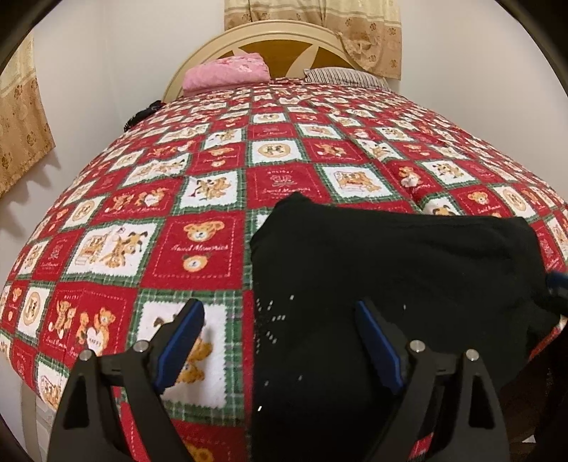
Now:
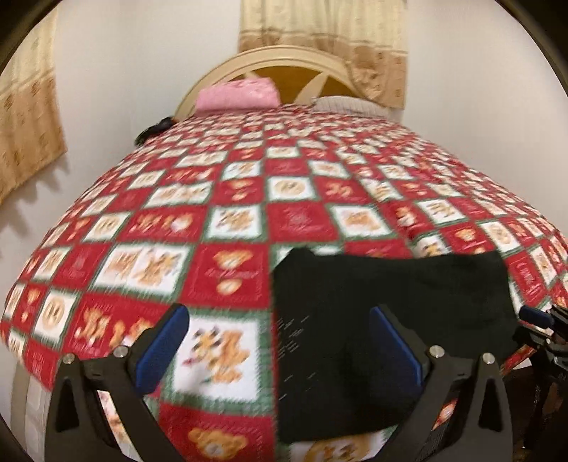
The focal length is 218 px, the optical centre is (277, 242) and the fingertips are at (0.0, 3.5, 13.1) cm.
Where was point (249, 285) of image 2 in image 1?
[220, 259]
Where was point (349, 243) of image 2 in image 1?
[344, 205]
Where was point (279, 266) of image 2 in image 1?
[256, 234]
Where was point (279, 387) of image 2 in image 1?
[250, 393]
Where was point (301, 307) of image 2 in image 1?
[281, 285]
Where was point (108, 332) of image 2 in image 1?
[74, 323]
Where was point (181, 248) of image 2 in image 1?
[150, 224]
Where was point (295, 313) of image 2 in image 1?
[274, 293]
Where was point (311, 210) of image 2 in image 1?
[298, 172]
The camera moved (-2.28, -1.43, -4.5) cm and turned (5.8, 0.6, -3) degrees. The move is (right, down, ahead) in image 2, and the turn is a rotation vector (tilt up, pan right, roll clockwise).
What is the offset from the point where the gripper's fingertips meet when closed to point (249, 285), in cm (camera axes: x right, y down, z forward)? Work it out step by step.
In image 1: (220, 259)
Lens distortion: small
Without the rotation = (220, 259) rotated by (-5.8, -0.6, 3) degrees = (215, 278)
Shift in x = 215 - 249 = -34 px
Pixels from centre = 215 - 277 = -62 px
Depth = (focal length × move right - pixels from centre × move ahead) / shift = (218 × (-2.28) - (-62) × (-4.5)) / (-34) = (-497.04 - 279) / (-34) = -776.04 / (-34) = 22.8 cm
Right of the camera = (x - centre x) × depth / focal length = (249 - 277) × 22.8 / 218 = -2.9 cm
Down from the camera = (y - centre y) × depth / focal length = (285 - 242) × 22.8 / 218 = 4.5 cm
Offset = (right, down, depth) - fingertips = (-2.9, 4.5, 22.8) - (0.0, 3.5, 13.1) = (-2.9, 1.0, 9.7) cm
Between the fingers? no
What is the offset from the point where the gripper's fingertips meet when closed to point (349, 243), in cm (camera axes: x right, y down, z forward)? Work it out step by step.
In image 1: (344, 205)
Lens distortion: too large to triangulate
Depth by eye ≈ 27.0 cm
Right of the camera ≈ 9.3 cm
Down from the camera ≈ 0.2 cm
Offset = (right, down, depth) - fingertips = (9.3, 0.2, 27.0) - (0.0, 3.5, 13.1) = (9.3, -3.3, 13.9) cm
Between the fingers? no
